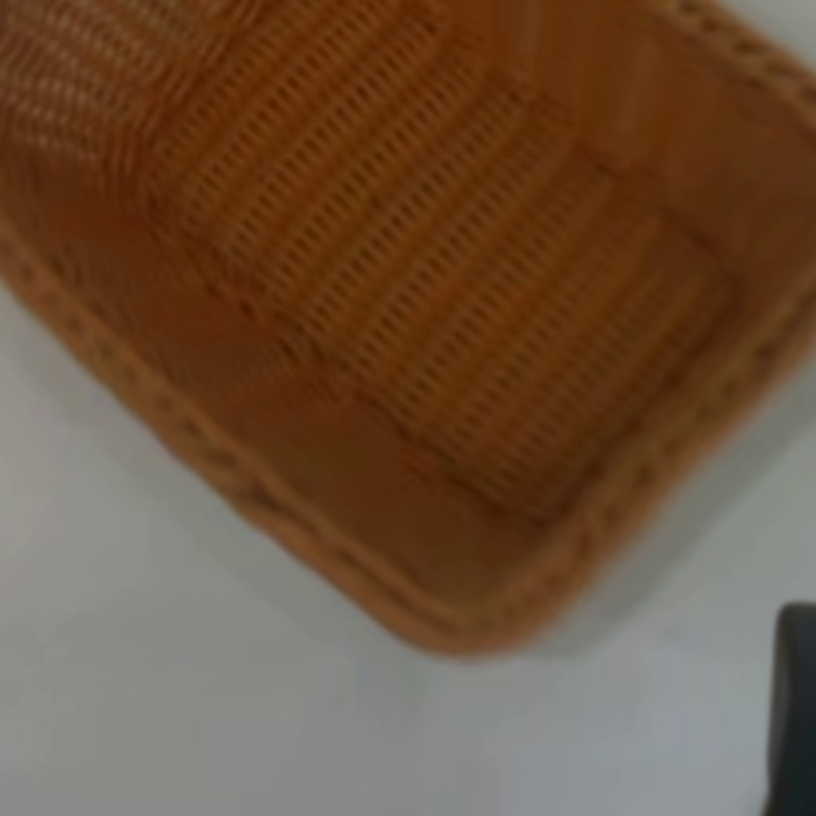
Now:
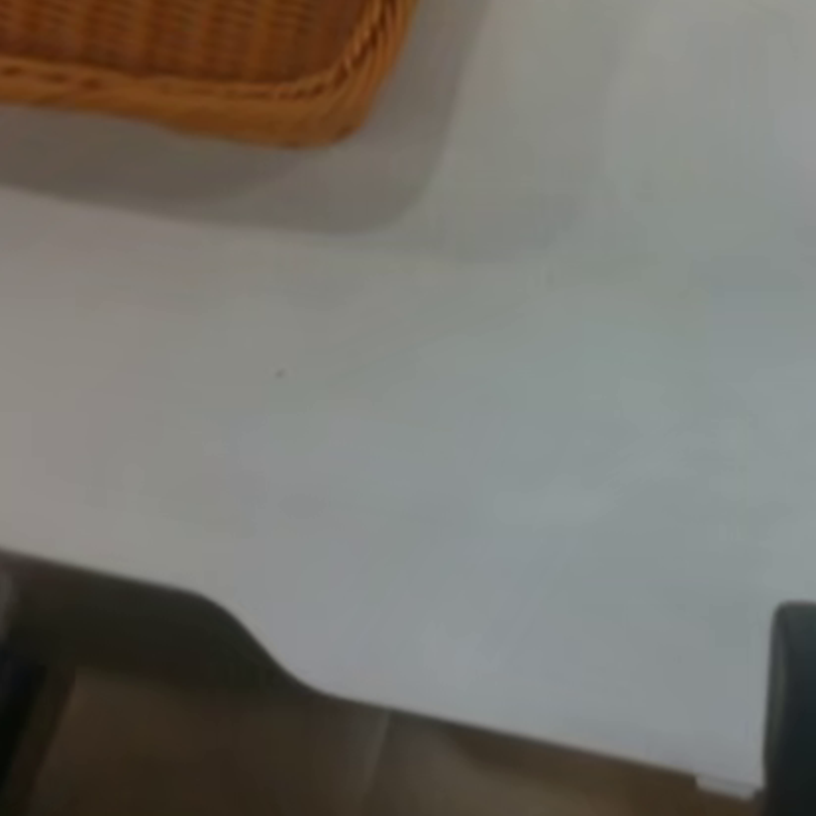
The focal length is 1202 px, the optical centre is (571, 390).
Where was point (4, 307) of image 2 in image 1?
[89, 775]
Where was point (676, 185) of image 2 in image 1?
[784, 468]
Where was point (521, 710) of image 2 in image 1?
out of view
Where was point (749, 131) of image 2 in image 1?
out of view
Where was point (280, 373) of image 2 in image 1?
[387, 795]
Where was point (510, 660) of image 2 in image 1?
out of view
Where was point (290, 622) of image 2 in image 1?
out of view
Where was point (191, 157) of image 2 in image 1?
[245, 556]
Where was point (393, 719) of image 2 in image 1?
out of view
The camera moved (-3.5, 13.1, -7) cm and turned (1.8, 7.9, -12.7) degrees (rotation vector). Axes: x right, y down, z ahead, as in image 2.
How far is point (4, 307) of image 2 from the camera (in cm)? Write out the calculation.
Same point in image 1: (89, 775)
Lens distortion: small
Corrected for the turn = (89, 775) rotated by (-1.8, -7.9, 12.7) degrees = (-207, 702)
Shift in y = 702 − 307 = 395 px
Pixels from centre = 702 − 390 = 312 px
Depth = (focal length × move down − pixels from centre × move ahead) / shift = (1202 × 13.1 − 312 × (-7)) / 395 = (15746.2 − (-2184)) / 395 = 17930.2 / 395 = 45.4 cm
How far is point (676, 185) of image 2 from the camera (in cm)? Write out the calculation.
Same point in image 1: (784, 468)
Lens distortion: small
Corrected for the turn = (784, 468) rotated by (-1.8, -7.9, 12.7) degrees = (592, 531)
Shift in y = 531 − 185 = 346 px
Pixels from centre = 531 − 390 = 141 px
Depth = (focal length × move down − pixels from centre × move ahead) / shift = (1202 × 13.1 − 141 × (-7)) / 346 = (15746.2 − (-987)) / 346 = 16733.2 / 346 = 48.4 cm
